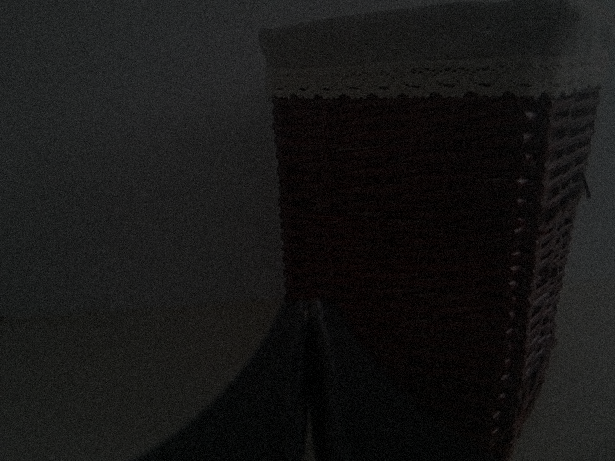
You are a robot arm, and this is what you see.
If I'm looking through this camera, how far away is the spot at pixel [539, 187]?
0.325 m
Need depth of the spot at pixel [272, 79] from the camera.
0.388 m
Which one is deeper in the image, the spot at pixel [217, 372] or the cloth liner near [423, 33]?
the spot at pixel [217, 372]
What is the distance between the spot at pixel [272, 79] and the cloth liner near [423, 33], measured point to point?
0.126 m
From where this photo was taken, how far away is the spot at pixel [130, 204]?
0.645 m
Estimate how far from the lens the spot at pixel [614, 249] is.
0.718 m
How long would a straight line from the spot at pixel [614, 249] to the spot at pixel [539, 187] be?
0.503 m
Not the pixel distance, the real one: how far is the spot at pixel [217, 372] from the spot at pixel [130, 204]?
0.260 m
